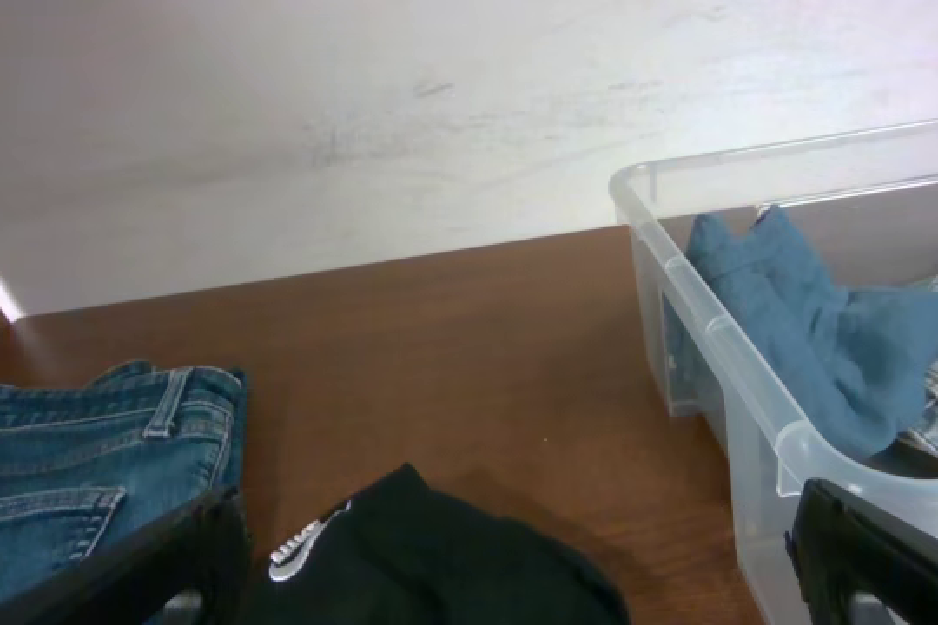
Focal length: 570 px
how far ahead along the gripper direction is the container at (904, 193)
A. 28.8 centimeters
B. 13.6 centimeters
A. 28.8 centimeters
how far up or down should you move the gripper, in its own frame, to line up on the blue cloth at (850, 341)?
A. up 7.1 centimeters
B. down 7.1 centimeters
B. down 7.1 centimeters
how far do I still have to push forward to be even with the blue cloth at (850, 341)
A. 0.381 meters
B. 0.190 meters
B. 0.190 meters
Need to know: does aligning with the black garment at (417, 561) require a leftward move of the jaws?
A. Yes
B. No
A. Yes
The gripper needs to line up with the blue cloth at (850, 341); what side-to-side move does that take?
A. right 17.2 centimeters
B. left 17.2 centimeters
A. right 17.2 centimeters
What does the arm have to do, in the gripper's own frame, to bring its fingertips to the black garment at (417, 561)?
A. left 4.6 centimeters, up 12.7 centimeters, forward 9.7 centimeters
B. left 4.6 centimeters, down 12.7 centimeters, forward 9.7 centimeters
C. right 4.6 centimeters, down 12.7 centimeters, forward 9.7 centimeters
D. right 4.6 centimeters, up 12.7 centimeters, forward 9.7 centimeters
B. left 4.6 centimeters, down 12.7 centimeters, forward 9.7 centimeters
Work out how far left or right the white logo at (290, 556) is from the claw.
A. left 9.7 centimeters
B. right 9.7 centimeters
A. left 9.7 centimeters
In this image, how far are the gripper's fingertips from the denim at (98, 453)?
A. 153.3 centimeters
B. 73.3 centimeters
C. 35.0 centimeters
C. 35.0 centimeters
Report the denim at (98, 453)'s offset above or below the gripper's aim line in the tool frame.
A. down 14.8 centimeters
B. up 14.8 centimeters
A. down 14.8 centimeters
